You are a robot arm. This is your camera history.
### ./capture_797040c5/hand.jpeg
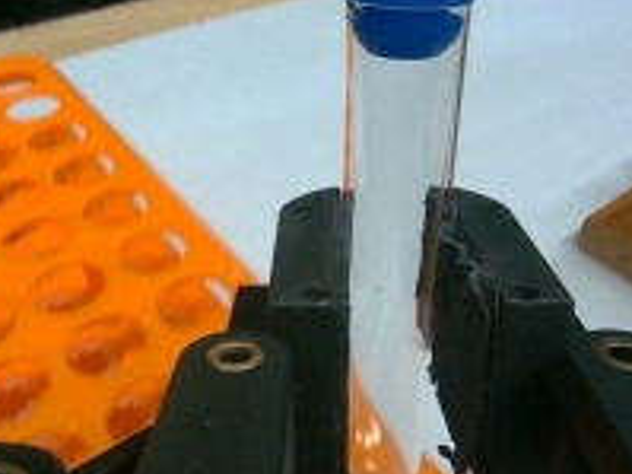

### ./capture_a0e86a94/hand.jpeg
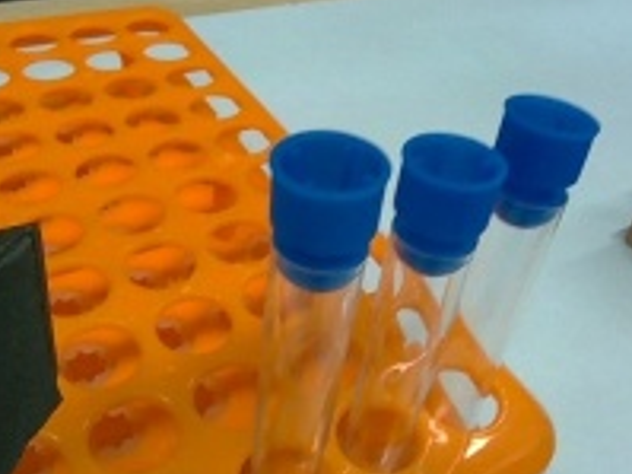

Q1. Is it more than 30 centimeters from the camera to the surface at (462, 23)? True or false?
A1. true

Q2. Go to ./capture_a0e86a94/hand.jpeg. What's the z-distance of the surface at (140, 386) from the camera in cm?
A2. 15.0 centimeters

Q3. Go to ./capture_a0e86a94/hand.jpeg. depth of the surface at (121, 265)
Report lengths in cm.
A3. 17.7 centimeters

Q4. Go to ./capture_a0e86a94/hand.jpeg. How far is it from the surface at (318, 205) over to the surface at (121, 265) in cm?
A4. 10.3 centimeters

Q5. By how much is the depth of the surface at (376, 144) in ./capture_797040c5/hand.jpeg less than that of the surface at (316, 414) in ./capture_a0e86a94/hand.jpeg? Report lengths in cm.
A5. 4.9 centimeters

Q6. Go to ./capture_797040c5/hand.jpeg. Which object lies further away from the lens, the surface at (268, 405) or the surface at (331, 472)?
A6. the surface at (331, 472)

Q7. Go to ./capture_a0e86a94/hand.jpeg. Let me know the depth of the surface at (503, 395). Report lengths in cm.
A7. 15.7 centimeters

